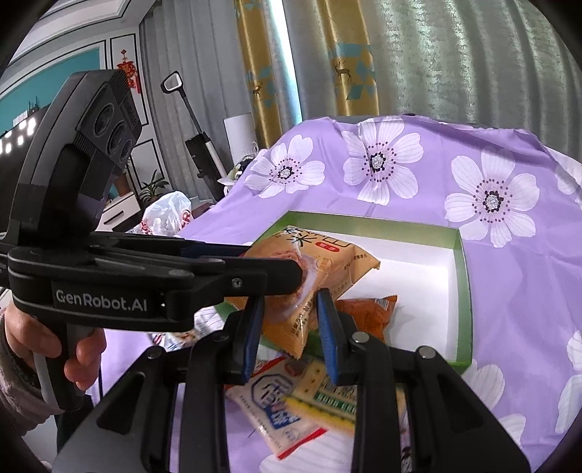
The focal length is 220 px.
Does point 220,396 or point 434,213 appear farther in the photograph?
point 434,213

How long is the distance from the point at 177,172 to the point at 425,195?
2.26 metres

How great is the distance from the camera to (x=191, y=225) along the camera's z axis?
1.760ft

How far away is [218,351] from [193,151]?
1.43m

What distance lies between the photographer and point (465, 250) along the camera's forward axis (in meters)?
0.30

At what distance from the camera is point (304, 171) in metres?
0.65

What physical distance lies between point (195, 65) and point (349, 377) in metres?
1.89

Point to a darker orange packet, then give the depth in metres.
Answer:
(367,313), 0.196 metres

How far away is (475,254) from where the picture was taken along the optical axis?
0.28m

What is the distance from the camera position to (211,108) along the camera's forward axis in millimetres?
1333

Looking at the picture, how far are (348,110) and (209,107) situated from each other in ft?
3.44

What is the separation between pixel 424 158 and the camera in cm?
42.3

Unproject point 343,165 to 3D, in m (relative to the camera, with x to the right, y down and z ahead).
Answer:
(0.138, -0.195, 0.564)

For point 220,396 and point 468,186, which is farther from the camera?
point 468,186

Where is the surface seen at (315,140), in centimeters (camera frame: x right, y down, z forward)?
(6.7, -28.1, 60.5)

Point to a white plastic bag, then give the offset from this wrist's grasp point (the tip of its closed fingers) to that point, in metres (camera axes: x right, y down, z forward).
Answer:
(164, 214), offset (-0.503, -0.127, 0.644)

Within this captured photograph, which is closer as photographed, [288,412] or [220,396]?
[220,396]

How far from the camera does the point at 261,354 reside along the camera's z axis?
229 mm

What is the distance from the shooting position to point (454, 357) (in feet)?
0.46
